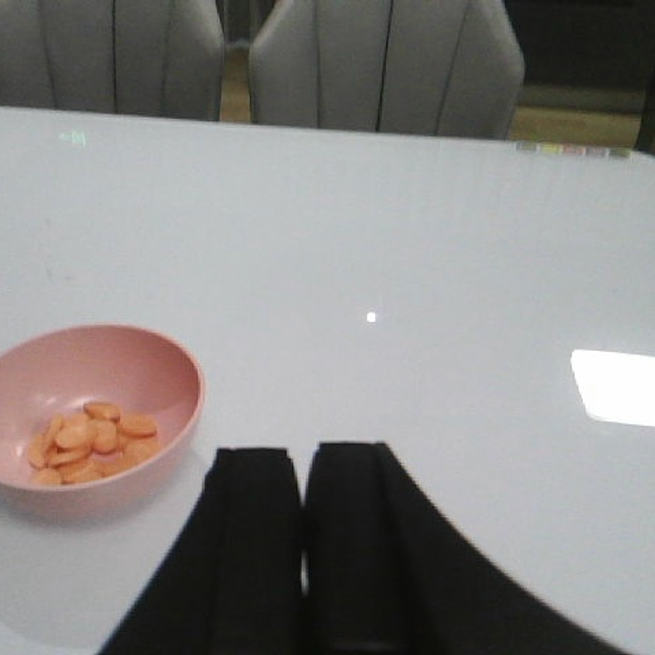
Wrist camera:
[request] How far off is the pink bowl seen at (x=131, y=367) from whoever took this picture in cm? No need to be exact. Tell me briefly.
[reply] Close to 43 cm.
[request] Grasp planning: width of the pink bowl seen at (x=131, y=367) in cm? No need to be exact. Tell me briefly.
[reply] 13 cm wide.
